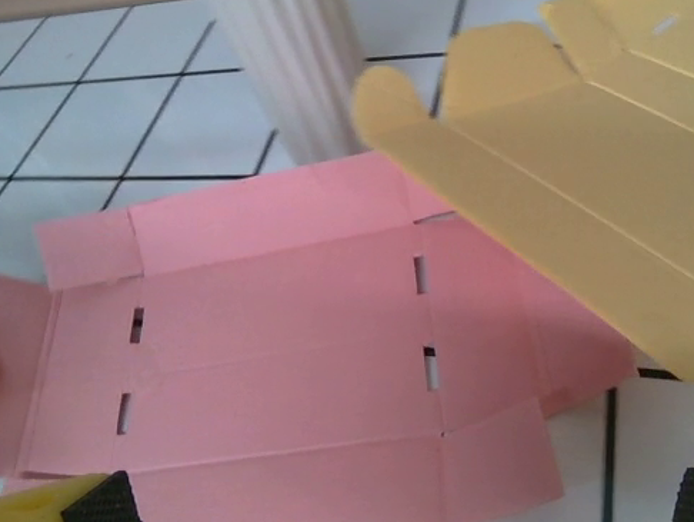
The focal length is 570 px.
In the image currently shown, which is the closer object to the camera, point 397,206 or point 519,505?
point 519,505

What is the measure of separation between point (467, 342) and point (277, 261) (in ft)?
0.36

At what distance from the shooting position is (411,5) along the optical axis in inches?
15.42

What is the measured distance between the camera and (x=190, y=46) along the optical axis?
1.469ft

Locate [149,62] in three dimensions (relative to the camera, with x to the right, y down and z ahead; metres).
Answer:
(-0.151, -0.152, 0.453)

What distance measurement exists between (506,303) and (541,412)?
0.168ft

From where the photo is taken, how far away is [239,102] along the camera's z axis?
0.39 m

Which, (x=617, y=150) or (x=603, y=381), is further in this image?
(x=617, y=150)

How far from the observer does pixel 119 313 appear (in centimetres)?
30.8

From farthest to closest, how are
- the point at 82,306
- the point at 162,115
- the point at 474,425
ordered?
the point at 162,115 → the point at 82,306 → the point at 474,425

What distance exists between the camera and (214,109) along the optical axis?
390mm

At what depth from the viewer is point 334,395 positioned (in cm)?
24.2

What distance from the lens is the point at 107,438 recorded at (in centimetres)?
26.6

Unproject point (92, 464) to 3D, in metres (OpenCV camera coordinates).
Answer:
(-0.116, 0.093, 0.260)

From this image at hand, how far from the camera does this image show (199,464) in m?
0.24

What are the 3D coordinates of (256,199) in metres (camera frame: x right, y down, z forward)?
(-0.045, -0.030, 0.289)

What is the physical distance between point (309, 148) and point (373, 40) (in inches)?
4.75

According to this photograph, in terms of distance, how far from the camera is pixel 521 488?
0.642 feet

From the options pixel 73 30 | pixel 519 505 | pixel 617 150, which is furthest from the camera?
pixel 73 30

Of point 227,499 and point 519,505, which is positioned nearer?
point 519,505

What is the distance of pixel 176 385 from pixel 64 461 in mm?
61

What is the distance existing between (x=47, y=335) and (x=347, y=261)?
0.17 m

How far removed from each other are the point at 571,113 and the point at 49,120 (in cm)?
37.8
